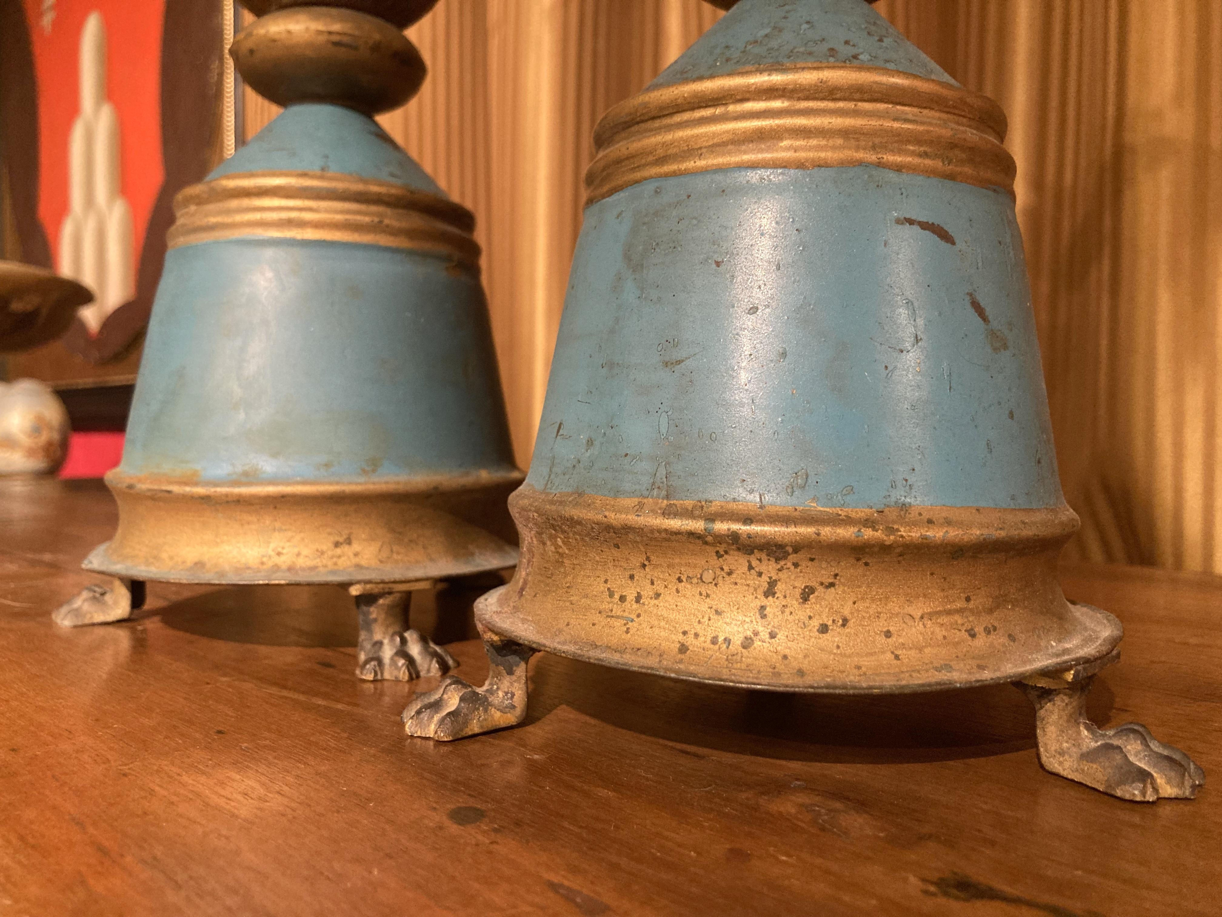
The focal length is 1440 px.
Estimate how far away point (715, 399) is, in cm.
32.4
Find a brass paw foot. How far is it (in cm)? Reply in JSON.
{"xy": [1107, 748], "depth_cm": 31.7}
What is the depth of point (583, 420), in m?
0.35
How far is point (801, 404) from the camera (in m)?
0.32
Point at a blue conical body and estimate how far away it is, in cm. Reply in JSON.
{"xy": [317, 390], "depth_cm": 42.3}
